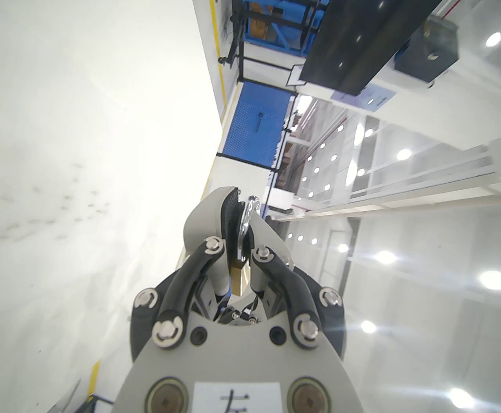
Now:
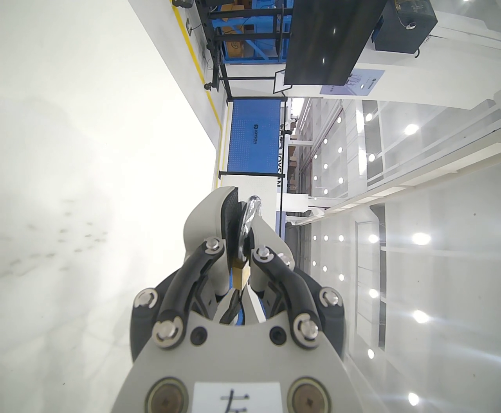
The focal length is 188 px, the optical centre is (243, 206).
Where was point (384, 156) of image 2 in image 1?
[372, 173]
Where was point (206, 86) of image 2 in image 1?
[220, 59]
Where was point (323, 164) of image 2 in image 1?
[314, 168]
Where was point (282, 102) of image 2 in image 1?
[292, 97]
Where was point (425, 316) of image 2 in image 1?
[373, 327]
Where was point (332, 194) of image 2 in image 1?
[316, 198]
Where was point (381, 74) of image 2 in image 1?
[393, 95]
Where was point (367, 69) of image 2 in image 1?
[381, 86]
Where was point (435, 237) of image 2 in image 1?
[400, 259]
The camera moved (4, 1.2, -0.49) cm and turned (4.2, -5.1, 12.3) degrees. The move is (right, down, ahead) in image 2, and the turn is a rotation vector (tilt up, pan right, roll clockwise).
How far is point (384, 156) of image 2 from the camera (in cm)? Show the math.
In image 1: (372, 173)
Lens distortion: small
Without the rotation = (372, 173) rotated by (-4.2, 5.1, -12.3) degrees = (386, 155)
Disparity in x = 386 − 384 = 2 px, too small to triangulate
Depth ≈ 488.5 cm
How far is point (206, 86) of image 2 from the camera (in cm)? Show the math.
In image 1: (220, 59)
Lens distortion: too large to triangulate
Depth ≈ 227.7 cm
